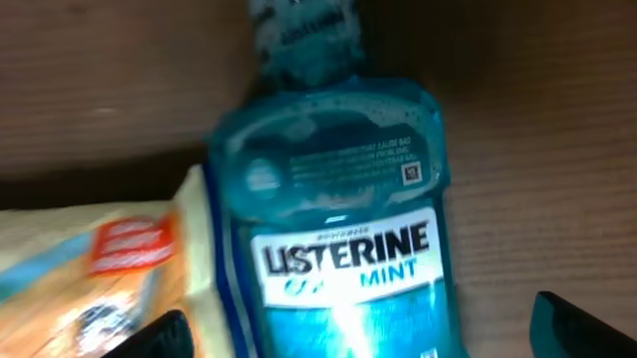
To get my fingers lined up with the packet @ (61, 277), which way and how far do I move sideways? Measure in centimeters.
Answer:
left by 8.0
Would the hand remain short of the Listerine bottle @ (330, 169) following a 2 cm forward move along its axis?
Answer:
yes
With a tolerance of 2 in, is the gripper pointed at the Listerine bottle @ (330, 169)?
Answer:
yes
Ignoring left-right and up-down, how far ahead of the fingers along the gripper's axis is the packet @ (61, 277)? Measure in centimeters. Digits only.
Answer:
2.3
